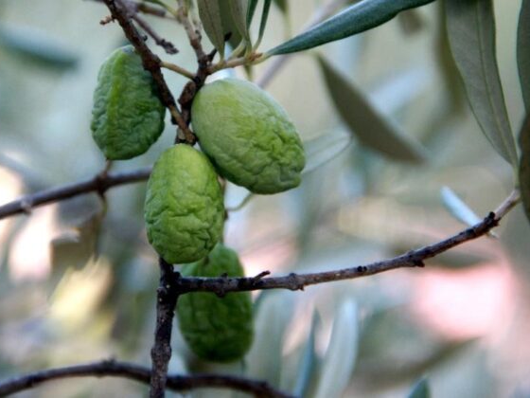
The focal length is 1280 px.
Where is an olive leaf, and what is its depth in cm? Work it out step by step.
Position in the image: (369, 119)
Edge pixels: (317, 60), (418, 162)
Span in the image = sqrt((418 - 317)^2 + (162 - 60)^2) = 144 px
Physical span: about 3.5 cm
Distance from the camera = focal length * physical span / span in the image = 1280 * 3.5 / 144 = 31.1 cm
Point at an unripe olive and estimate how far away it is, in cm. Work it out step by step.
Position in the image: (184, 206)
Edge pixels: (183, 144), (184, 262)
Span in the image = sqrt((184 - 183)^2 + (262 - 144)^2) = 118 px
Physical span: about 2.0 cm
Distance from the camera = focal length * physical span / span in the image = 1280 * 2.0 / 118 = 21.7 cm
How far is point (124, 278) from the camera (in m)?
0.400
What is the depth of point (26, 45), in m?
0.397
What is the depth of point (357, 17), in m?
0.220
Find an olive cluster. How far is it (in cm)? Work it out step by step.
Position in the image: (196, 186)
Edge pixels: (128, 46), (238, 356)
Span in the image = sqrt((238 - 128)^2 + (356 - 46)^2) = 329 px
Physical span: about 5.6 cm
Distance from the camera = focal length * physical span / span in the image = 1280 * 5.6 / 329 = 21.8 cm
